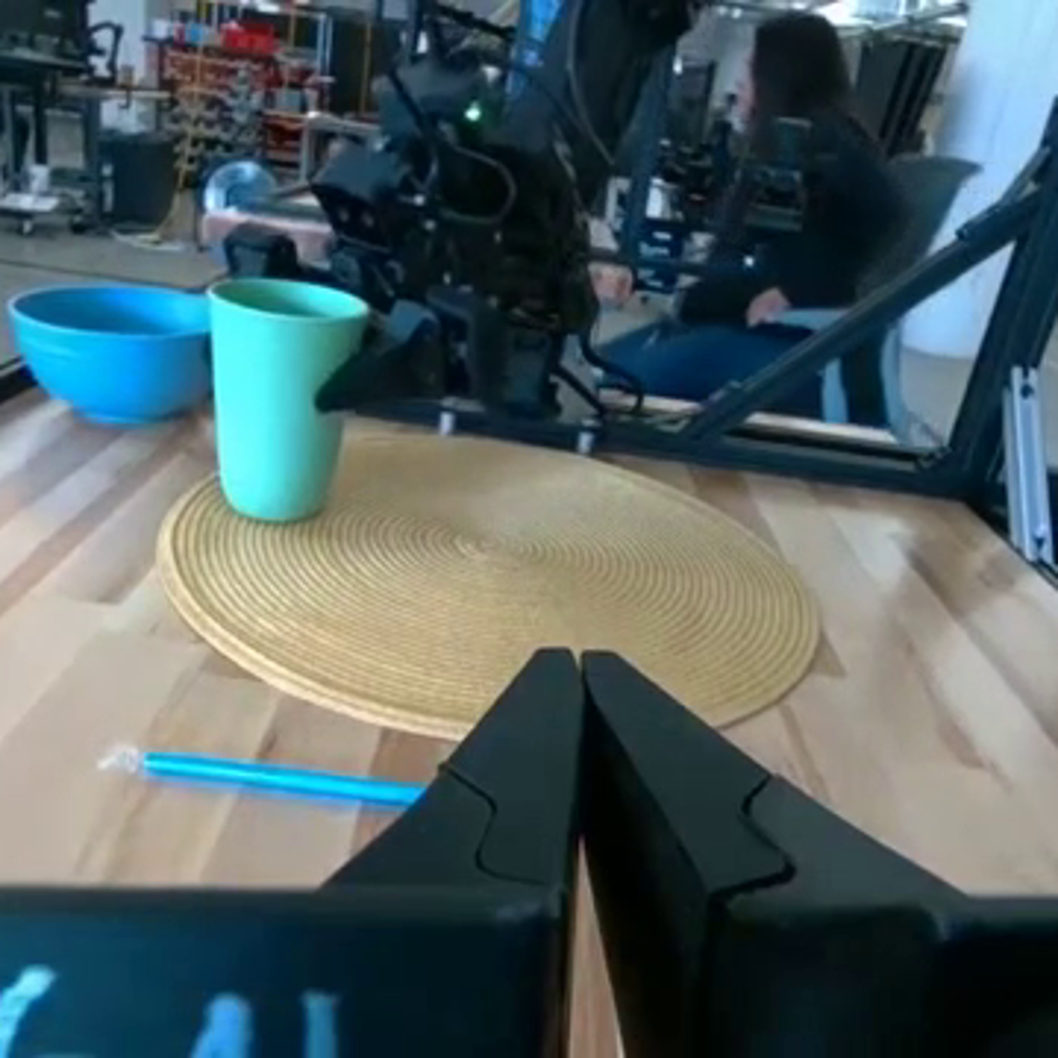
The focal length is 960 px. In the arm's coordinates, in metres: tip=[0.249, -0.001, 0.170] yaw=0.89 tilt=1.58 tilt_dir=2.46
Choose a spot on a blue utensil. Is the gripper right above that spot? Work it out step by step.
Blue utensil: at (277, 780)
Spot straight below the gripper: below the image
Gap right in the image: about -0.074 m
Gap up in the image: about 0.206 m
Image right, in the arm's axes = (cos(yaw), sin(yaw)) = (cos(0.89), sin(0.89)) = (0.629, 0.777)
Image up, in the arm's axes = (-sin(yaw), cos(yaw)) = (-0.777, 0.629)
Move = gap right * image right + gap up * image up = -0.074 * (0.629, 0.777) + 0.206 * (-0.777, 0.629) = (-0.207, 0.072) m
New position = tip + move = (0.249, -0.001) + (-0.207, 0.072) = (0.042, 0.071) m
Distance to move = sqrt((-0.207)^2 + 0.072^2) = 0.219 m
Lined up (within 0.02 m)? 0.219 >= 0.02, so no
